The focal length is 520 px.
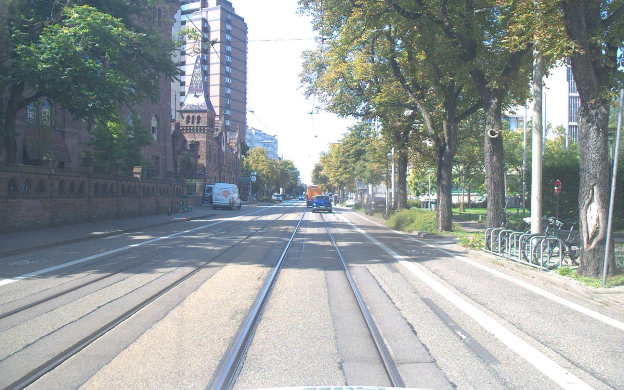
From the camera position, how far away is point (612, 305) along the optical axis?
803 centimetres

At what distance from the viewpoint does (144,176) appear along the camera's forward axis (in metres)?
35.6

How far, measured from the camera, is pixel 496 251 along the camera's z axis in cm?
1456

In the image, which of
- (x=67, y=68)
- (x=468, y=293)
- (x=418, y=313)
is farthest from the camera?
(x=67, y=68)

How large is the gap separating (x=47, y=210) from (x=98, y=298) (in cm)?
1471

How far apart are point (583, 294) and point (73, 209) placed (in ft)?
66.5

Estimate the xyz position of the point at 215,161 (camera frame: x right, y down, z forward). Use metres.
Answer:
(-15.01, -4.30, 77.38)

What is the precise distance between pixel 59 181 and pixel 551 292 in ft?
62.5

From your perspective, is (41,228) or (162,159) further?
(162,159)

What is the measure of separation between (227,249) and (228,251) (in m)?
0.44

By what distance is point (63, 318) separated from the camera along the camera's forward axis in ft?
20.6

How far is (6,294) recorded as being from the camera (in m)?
7.82

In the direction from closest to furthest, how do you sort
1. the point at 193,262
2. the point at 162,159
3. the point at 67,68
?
the point at 193,262
the point at 67,68
the point at 162,159

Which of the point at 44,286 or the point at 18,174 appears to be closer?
the point at 44,286

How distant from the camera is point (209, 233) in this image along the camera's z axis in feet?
66.6

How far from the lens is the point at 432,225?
78.9ft

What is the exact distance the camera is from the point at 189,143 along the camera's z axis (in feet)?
233

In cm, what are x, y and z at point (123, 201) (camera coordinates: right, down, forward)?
(-1051, 49, 2847)

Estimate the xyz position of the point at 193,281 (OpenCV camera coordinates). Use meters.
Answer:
(-2.12, 1.47, 9.02)

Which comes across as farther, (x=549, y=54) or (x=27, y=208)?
(x=27, y=208)

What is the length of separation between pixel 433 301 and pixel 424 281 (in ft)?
5.76

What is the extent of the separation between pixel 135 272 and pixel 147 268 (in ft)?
2.08

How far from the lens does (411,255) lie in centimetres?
1381
